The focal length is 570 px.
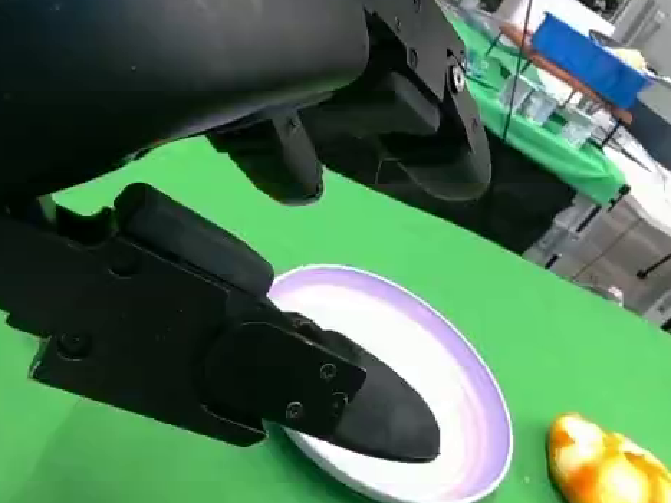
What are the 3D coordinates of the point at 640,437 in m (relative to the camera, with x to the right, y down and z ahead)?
(0.279, 0.172, 0.502)

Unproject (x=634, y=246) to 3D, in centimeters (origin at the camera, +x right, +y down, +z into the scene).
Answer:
(180.3, -2.9, 328.3)

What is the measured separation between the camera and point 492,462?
365 mm

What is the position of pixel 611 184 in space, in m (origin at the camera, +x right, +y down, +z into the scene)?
(0.505, -0.123, 0.996)

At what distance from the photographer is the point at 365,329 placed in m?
0.43

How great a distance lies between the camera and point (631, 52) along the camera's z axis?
1010 mm

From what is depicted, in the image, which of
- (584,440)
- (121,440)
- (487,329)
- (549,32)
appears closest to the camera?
(121,440)

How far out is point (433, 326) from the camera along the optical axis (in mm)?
453

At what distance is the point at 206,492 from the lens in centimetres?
28.7

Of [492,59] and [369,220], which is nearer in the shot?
[369,220]

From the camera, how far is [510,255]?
2.288 feet

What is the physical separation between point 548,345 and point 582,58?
2.208 ft

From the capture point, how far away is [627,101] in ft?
3.31

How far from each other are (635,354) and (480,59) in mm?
724

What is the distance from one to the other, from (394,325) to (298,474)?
164 millimetres

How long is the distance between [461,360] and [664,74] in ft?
3.93

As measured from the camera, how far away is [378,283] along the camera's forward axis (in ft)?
1.51

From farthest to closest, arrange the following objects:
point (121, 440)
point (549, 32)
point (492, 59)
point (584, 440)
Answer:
point (492, 59)
point (549, 32)
point (584, 440)
point (121, 440)

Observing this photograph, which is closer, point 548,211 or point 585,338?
point 585,338

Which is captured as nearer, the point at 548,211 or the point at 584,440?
the point at 584,440

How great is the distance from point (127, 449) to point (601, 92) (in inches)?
40.22

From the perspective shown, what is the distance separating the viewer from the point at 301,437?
1.036 ft

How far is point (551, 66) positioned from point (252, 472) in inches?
38.07
